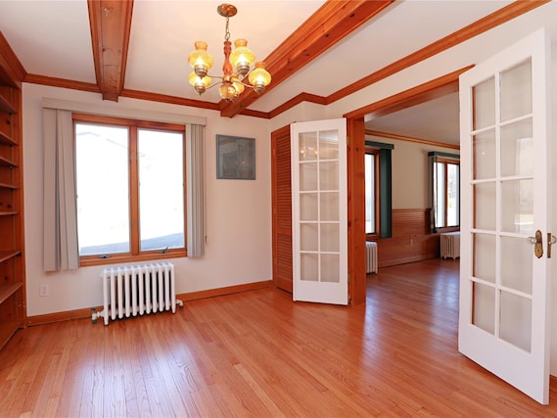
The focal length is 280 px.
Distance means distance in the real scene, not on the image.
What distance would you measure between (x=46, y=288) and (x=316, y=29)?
3.45 meters

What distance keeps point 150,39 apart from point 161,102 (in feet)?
3.93

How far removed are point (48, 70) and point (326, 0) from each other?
2.66 m

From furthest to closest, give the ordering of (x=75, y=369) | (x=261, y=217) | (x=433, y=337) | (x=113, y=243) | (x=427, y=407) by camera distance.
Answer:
1. (x=261, y=217)
2. (x=113, y=243)
3. (x=433, y=337)
4. (x=75, y=369)
5. (x=427, y=407)

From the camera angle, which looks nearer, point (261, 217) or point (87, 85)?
point (87, 85)

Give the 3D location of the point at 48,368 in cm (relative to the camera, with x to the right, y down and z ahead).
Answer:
(-169, 117, 200)

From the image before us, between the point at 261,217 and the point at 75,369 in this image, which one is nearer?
the point at 75,369

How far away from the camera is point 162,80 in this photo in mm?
2957

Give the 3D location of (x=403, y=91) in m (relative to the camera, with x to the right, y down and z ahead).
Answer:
(1.15, -1.09, 2.67)

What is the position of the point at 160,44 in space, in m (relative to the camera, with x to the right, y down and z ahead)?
(-0.98, -1.35, 2.30)

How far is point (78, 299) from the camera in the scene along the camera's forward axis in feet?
9.60

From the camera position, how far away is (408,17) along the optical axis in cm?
204

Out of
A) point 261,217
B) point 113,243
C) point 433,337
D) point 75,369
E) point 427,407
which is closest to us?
point 427,407

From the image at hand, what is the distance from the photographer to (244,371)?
2006 mm

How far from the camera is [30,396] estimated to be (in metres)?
1.70

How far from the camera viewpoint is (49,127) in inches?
107

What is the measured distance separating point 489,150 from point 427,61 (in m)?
0.99

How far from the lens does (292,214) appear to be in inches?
139

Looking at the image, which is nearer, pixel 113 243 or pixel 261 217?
pixel 113 243

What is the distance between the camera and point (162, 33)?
2.15 meters

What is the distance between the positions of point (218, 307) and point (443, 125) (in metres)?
4.62

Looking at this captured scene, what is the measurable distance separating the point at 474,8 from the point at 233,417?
3004mm

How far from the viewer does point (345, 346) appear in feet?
7.80
